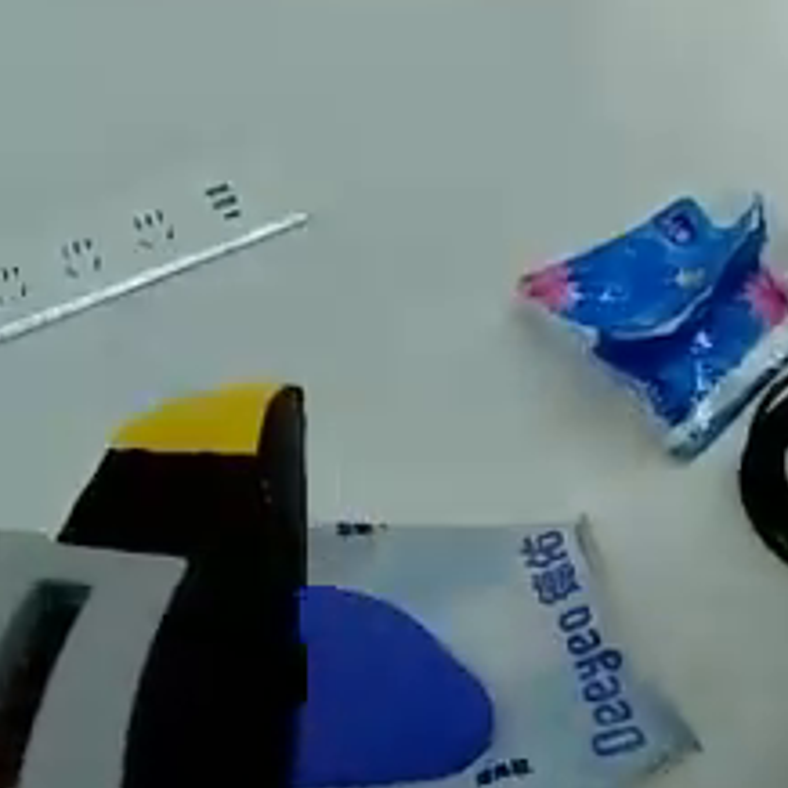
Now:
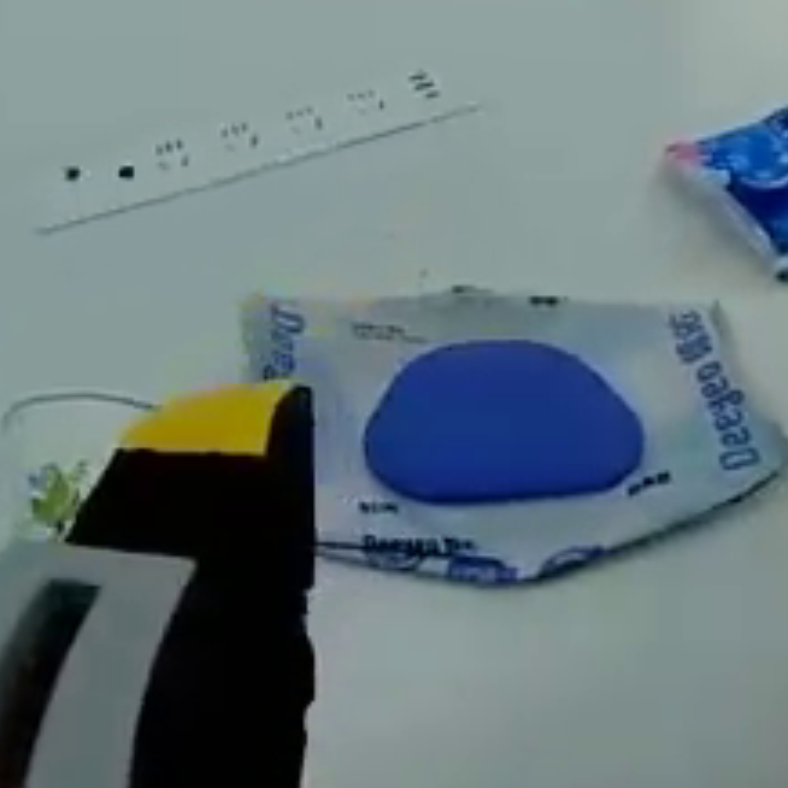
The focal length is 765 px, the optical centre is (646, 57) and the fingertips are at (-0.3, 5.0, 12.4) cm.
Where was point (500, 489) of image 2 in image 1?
[319, 777]
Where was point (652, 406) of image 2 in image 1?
[502, 669]
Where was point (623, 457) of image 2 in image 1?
[469, 737]
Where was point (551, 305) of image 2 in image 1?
[364, 534]
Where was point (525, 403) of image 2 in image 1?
[337, 671]
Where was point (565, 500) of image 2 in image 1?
out of view
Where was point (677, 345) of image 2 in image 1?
[534, 577]
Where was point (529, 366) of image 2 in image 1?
[338, 622]
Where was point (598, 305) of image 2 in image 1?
[427, 530]
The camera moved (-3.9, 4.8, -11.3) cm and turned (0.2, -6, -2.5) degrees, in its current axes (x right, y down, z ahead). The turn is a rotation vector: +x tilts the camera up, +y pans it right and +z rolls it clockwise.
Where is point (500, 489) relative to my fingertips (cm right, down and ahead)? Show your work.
Same point in image 1: (319, 777)
Lens distortion: too large to triangulate
Depth by eye ≈ 25.1 cm
Right of the camera ≈ -5.5 cm
Down from the camera ≈ 16.3 cm
From the fingertips = (right, down, depth) - fingertips = (-5.5, 16.3, 25.1) - (-0.3, 5.0, 12.4) = (-5.2, 11.3, 12.7) cm
Between the fingers? no
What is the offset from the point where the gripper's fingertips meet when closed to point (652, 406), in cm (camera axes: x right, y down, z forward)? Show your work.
Same point in image 1: (502, 669)
Lens distortion: too large to triangulate
Depth by eye ≈ 30.5 cm
Right of the camera ≈ 0.2 cm
Down from the camera ≈ 15.1 cm
From the fingertips = (right, down, depth) - fingertips = (0.2, 15.1, 30.5) - (-0.3, 5.0, 12.4) = (0.5, 10.1, 18.1) cm
Between the fingers? no
